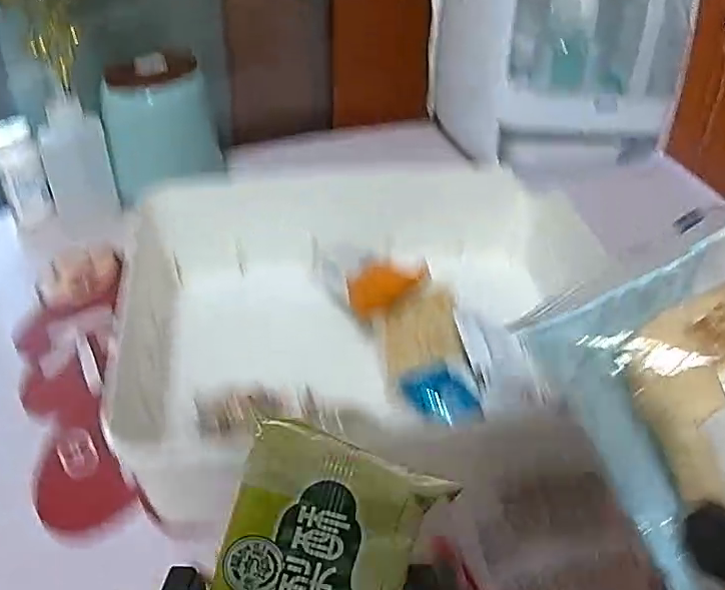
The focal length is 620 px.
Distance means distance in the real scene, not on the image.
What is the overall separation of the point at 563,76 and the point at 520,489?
1.417 ft

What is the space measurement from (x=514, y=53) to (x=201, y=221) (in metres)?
0.321

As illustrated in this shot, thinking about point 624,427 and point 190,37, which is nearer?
point 624,427

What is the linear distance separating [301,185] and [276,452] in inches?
14.06

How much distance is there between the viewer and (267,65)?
66.1 centimetres

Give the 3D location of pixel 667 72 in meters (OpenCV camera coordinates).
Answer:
(0.329, -0.255, 0.581)

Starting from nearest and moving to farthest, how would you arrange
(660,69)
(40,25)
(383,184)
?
(383,184), (40,25), (660,69)

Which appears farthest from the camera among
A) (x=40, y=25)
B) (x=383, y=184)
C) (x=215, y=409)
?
(x=40, y=25)

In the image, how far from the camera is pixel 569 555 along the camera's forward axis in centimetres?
27.1

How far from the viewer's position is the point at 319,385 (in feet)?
1.312

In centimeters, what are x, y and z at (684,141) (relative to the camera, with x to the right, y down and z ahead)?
(117.5, -61.3, 200.3)

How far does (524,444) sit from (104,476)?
0.244 metres

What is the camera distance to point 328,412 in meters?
0.375

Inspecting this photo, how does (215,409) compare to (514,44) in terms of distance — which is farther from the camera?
(514,44)

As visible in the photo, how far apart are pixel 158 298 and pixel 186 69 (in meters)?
0.235

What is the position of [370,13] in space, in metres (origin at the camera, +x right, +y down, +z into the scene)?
(0.016, -0.319, 0.643)

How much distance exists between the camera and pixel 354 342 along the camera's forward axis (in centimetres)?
43.4

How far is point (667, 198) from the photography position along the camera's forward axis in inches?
25.72

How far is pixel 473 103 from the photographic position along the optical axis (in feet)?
1.968

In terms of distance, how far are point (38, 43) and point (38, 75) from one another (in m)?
0.036

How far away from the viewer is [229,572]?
9.8cm

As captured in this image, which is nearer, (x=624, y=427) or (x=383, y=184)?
(x=624, y=427)

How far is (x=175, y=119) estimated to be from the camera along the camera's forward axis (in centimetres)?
51.9
